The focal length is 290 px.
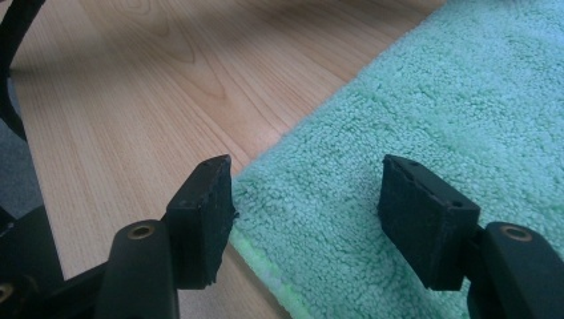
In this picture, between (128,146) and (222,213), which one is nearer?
(222,213)

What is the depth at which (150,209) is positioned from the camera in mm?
126

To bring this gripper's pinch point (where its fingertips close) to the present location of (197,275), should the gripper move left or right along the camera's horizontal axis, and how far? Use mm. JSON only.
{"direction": "left", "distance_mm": 29}

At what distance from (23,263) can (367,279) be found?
0.862ft

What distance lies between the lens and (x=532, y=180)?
0.371 feet

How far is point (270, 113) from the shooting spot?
0.15 m

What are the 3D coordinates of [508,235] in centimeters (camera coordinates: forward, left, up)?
(6.1, -4.8, -1.6)

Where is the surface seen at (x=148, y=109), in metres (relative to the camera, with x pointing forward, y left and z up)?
(0.160, 0.074, 0.027)

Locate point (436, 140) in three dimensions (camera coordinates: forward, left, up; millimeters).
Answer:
(111, -60, 7)

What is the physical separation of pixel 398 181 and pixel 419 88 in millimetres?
79

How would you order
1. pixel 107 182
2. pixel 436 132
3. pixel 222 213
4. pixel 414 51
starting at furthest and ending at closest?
pixel 414 51 → pixel 107 182 → pixel 436 132 → pixel 222 213

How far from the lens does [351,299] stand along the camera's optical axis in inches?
3.22

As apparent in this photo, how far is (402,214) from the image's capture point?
8.2 cm

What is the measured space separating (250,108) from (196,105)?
0.101ft

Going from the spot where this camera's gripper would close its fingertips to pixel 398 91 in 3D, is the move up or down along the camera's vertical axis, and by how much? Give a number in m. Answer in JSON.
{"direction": "up", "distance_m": 0.041}

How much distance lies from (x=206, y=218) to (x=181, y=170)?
7.1 cm

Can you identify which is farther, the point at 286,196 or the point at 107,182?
the point at 107,182

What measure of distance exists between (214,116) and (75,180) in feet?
0.24

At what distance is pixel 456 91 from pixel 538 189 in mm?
55

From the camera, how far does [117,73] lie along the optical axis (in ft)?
0.59

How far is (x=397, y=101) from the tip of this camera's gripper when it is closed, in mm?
60

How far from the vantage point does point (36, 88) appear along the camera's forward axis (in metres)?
0.18

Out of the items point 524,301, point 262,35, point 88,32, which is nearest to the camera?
point 524,301

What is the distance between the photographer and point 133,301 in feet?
0.15

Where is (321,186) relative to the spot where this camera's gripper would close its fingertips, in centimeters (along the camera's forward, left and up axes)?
(-1.0, -0.5, -0.3)

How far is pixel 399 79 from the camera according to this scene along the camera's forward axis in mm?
148

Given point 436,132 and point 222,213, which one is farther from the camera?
point 436,132
